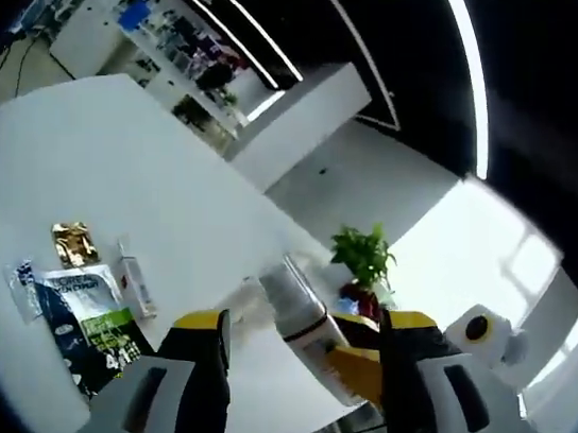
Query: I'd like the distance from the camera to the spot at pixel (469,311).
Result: 14.6cm
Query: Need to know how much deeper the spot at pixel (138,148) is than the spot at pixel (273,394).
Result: 19.0cm
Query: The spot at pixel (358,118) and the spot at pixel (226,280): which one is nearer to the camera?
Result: The spot at pixel (226,280)
